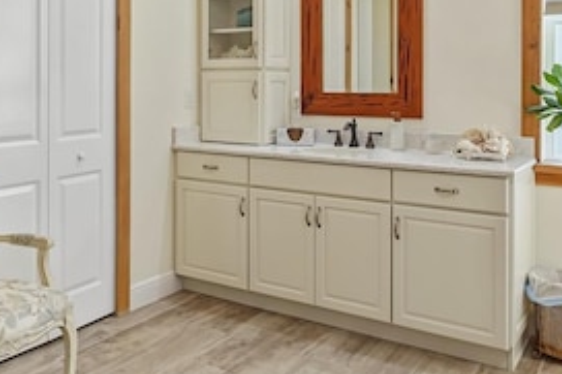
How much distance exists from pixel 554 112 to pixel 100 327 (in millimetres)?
2548

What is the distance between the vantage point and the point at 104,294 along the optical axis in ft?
11.1

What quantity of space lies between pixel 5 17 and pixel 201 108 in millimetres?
1452

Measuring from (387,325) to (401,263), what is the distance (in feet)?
1.27

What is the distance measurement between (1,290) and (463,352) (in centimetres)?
206

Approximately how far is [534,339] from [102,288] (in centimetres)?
220

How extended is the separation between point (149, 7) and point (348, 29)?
3.92ft

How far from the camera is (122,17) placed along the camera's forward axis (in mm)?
3226

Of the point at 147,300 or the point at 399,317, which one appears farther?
the point at 147,300

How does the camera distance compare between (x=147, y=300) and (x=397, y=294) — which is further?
(x=147, y=300)

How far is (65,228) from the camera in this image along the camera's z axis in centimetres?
311

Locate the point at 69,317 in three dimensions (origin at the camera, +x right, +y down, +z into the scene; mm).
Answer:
(-781, 465, 2319)

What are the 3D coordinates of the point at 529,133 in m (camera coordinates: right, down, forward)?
(1.26, -0.29, 3.14)

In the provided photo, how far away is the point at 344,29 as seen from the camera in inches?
144

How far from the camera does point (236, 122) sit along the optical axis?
12.2 ft

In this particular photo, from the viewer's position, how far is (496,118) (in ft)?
10.6

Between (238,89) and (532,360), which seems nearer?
(532,360)

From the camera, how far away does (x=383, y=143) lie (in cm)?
358

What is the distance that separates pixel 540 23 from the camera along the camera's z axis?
3055 millimetres

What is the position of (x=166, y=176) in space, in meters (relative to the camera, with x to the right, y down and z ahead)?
(-0.70, -0.08, 3.72)

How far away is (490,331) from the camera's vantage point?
2879mm
